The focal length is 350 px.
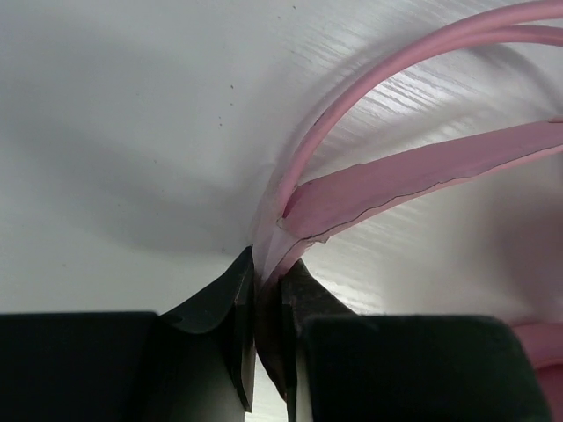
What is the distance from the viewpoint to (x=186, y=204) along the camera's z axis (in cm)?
14.3

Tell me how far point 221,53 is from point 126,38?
33 millimetres

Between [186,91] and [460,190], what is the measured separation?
12.4 cm

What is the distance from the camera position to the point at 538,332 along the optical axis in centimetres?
18.1

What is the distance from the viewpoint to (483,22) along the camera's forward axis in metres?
0.130

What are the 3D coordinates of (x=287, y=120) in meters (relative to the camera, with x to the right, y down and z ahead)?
(0.001, -0.038, 0.137)

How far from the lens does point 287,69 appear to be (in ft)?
0.429

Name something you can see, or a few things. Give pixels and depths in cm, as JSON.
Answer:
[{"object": "pink headband", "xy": [422, 171], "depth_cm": 13.9}]

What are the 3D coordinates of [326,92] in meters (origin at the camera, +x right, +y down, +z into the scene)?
(0.017, -0.049, 0.135)

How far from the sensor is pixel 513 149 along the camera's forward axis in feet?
0.474

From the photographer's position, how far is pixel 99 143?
13.1cm

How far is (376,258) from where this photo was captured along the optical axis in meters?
0.163

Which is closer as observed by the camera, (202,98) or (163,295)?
(202,98)

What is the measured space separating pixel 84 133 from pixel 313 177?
9.1cm

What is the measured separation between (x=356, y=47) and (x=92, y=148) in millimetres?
109

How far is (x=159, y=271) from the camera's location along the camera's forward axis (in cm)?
15.2
